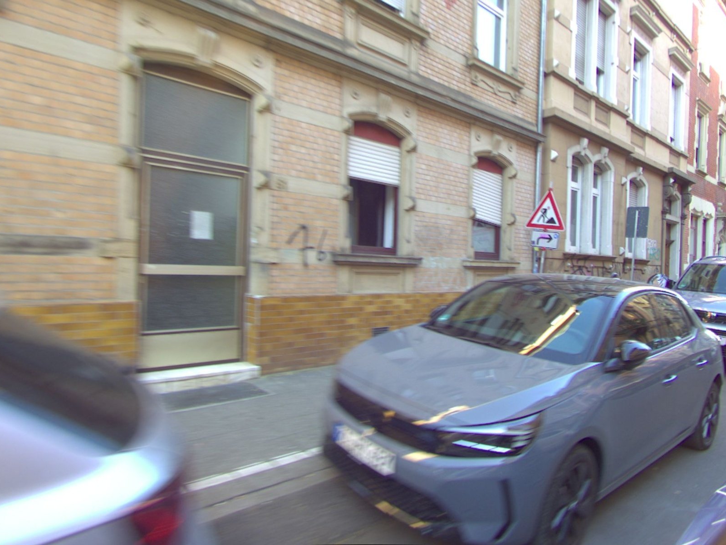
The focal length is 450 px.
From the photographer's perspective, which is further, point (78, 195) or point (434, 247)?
point (434, 247)

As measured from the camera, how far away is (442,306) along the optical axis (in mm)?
3951

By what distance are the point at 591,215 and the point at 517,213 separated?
10.00 feet

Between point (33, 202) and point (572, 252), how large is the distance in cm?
958

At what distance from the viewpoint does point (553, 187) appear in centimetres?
858

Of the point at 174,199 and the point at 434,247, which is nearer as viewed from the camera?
the point at 174,199

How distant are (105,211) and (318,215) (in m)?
2.46

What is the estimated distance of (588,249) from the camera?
1074cm

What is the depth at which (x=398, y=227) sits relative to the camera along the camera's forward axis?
7.12m

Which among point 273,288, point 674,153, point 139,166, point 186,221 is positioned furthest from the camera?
point 674,153

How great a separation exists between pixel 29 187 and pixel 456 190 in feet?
19.4

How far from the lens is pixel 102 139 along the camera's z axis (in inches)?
173

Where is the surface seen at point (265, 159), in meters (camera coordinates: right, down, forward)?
(-1.16, -1.30, 5.39)

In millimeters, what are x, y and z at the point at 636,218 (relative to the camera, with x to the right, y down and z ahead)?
(6853, -1291, 11149)

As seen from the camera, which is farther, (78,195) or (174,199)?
(174,199)

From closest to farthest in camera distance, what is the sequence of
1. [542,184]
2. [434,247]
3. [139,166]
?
[139,166], [434,247], [542,184]

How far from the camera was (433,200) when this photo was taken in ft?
24.1

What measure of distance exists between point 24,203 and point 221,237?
1.84 meters

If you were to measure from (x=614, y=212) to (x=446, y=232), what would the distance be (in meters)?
6.30

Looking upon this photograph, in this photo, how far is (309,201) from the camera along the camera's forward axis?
5.84m

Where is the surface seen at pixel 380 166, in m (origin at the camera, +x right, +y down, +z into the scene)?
(0.27, -1.55, 6.83)

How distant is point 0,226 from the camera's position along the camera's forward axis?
3.90 m

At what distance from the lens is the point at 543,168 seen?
355 inches
